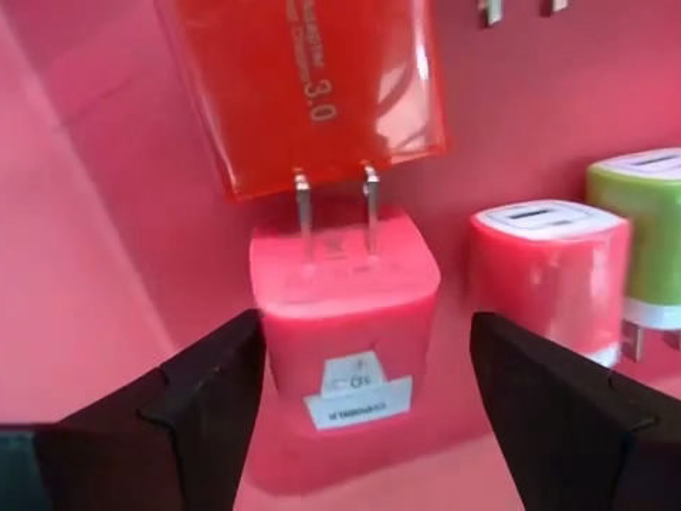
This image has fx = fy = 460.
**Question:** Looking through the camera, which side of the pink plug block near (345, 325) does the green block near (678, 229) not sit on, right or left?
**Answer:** left

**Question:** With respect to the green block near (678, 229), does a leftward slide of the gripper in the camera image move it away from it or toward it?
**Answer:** away from it

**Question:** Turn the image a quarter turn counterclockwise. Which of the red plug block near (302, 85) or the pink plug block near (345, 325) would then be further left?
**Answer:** the red plug block

